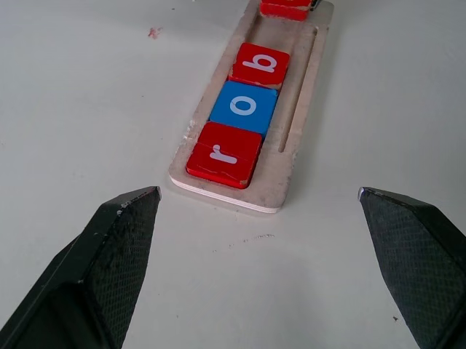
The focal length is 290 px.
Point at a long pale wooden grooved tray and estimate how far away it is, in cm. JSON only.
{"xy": [301, 39], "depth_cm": 18.7}
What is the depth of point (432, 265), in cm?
6.6
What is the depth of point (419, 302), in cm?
7.1
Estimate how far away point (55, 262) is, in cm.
6.0
